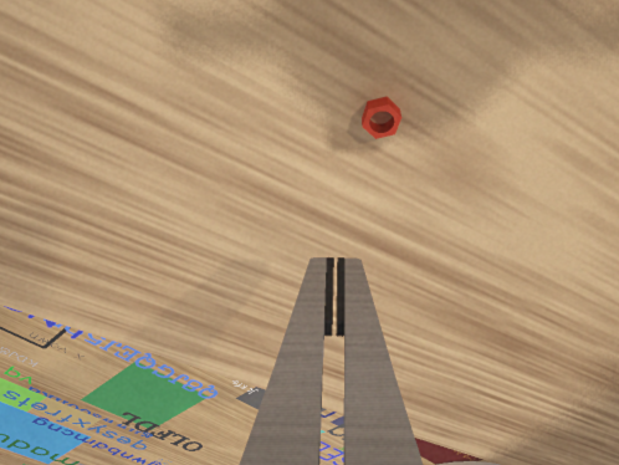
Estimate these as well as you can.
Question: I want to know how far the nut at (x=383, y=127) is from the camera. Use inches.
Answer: Looks like 5.6 inches.

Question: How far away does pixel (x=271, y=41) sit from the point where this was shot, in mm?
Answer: Depth: 129 millimeters.

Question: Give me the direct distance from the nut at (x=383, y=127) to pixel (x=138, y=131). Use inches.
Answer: It comes to 2.8 inches.

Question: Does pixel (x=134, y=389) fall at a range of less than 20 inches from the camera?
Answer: Yes.

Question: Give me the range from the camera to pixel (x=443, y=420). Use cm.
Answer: It's roughly 25.6 centimeters from the lens.

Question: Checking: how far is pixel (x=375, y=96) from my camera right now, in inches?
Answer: Maybe 5.4 inches.

